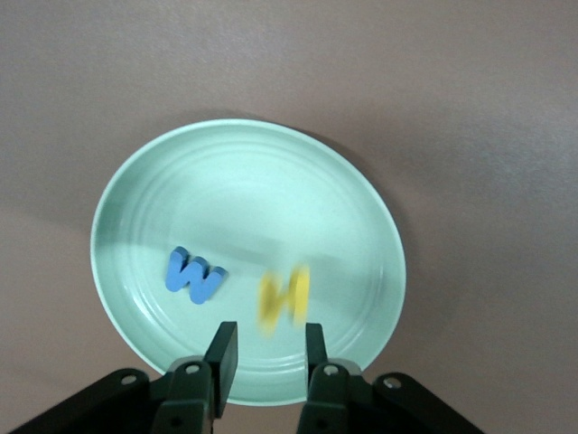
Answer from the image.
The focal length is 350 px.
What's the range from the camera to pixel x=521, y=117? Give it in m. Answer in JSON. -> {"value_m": 0.199}
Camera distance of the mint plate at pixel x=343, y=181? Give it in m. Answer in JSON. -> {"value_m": 0.204}
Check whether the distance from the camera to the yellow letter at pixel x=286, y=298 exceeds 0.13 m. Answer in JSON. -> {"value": true}
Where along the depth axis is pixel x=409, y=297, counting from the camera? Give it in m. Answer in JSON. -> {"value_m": 0.243}
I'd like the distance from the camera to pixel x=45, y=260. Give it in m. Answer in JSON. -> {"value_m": 0.261}
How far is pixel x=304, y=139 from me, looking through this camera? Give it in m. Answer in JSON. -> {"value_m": 0.188}
